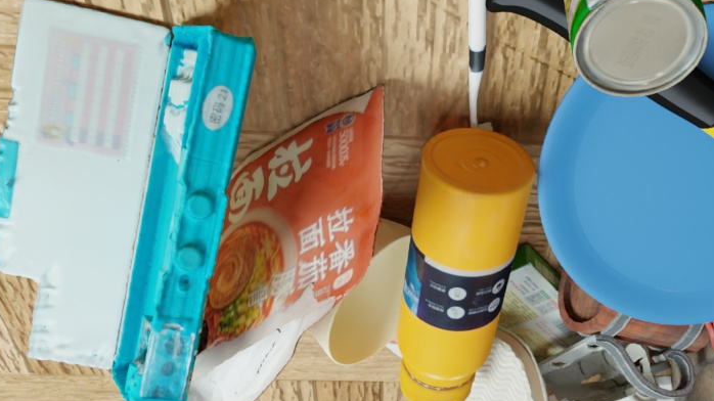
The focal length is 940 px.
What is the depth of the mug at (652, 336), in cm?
75.5
